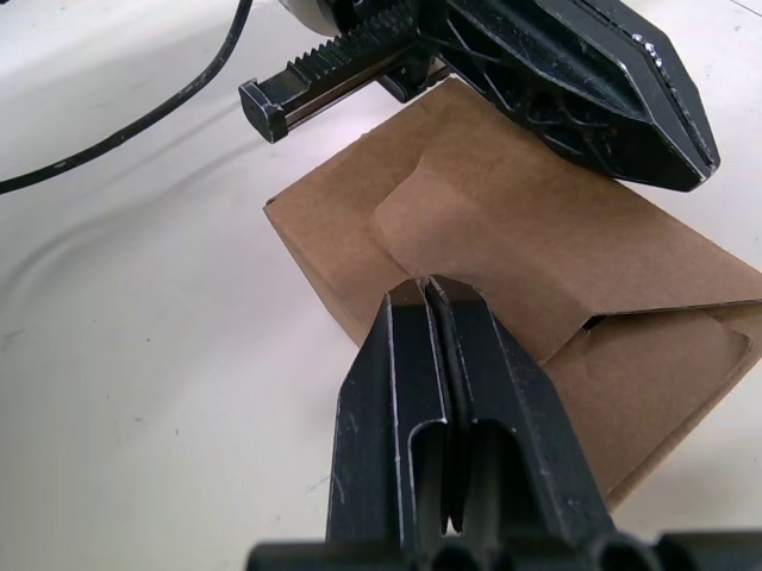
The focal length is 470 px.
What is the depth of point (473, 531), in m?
0.06
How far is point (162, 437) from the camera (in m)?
0.16
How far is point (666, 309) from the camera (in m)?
0.10
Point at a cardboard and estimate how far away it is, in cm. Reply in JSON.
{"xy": [638, 314], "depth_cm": 9.7}
